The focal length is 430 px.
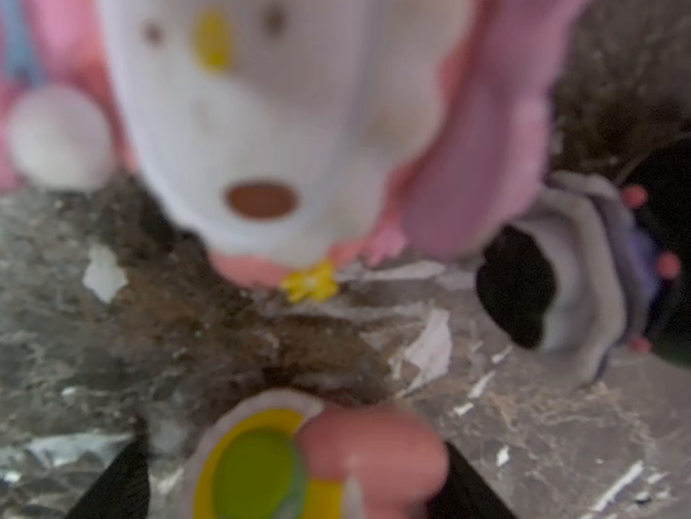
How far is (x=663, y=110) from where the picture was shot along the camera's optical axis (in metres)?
0.086

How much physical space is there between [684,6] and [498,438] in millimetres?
103

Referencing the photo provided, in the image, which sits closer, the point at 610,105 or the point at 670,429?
the point at 610,105

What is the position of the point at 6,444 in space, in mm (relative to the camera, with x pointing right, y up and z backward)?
(-71, -36, -83)

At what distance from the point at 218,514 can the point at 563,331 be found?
6.0 centimetres

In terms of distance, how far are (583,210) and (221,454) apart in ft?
0.225

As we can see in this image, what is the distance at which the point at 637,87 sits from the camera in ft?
0.268

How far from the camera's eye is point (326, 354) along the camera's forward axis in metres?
0.095

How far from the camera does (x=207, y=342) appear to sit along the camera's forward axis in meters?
0.084

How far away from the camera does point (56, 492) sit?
0.095 m

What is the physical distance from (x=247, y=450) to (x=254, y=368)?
0.019 meters

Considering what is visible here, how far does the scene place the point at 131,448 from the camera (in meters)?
0.088

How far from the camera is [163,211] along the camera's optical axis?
2.64 inches

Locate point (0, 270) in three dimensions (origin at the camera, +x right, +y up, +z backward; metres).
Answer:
(-0.057, -0.002, -0.064)

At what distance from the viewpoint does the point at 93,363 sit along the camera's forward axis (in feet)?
0.258

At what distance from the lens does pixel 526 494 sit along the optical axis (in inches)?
6.08

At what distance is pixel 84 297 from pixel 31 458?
4.3 cm

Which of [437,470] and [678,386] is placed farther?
[678,386]

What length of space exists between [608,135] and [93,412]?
4.44 inches

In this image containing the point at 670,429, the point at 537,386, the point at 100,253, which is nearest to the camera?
the point at 100,253

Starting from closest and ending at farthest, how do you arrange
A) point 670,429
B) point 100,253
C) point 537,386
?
point 100,253 → point 537,386 → point 670,429

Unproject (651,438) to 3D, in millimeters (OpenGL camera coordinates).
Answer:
(95, -52, -156)

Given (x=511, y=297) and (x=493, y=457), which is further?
(x=493, y=457)
